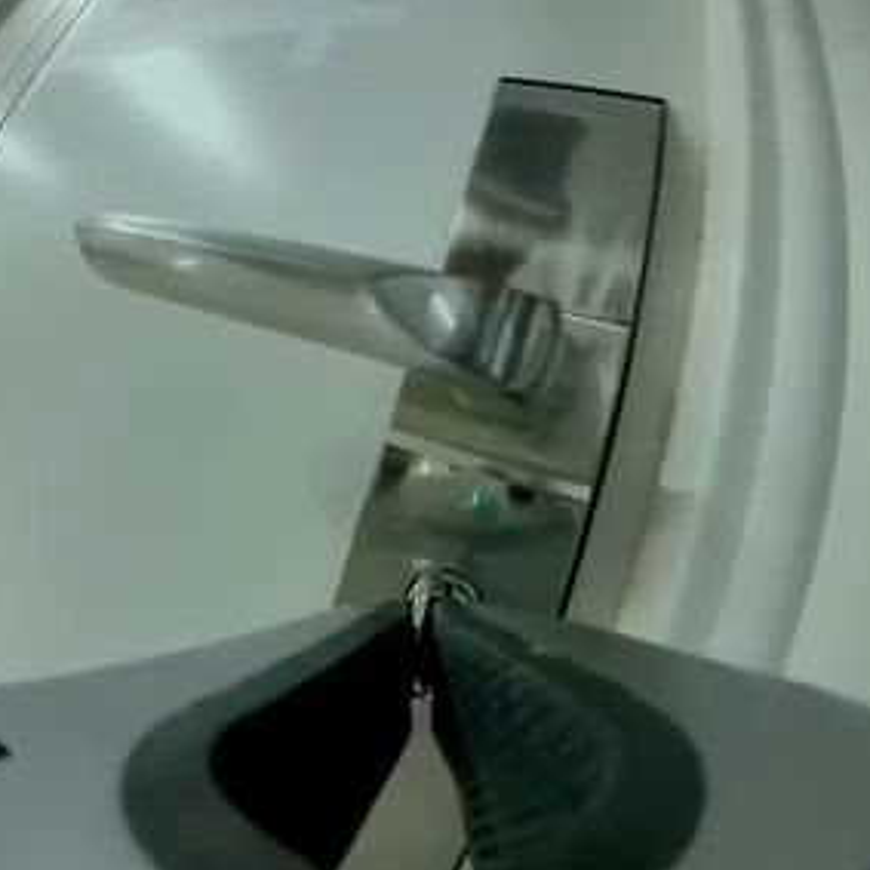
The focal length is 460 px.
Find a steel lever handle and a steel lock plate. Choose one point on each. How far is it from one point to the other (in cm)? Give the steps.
Steel lever handle: pixel (268, 278), depth ~ 9.7 cm
Steel lock plate: pixel (542, 370), depth ~ 9.2 cm
Offset in the image plane ~ 6.1 cm
Depth offset = 9.7 - 9.2 = 0.5 cm
Straight-line distance = sqrt(offset in the image plane**2 + depth offset**2) = sqrt(6.1**2 + 0.5**2) = 6.1 cm
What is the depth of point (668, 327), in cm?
13.8
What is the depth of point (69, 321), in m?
0.203
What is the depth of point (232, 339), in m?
0.176
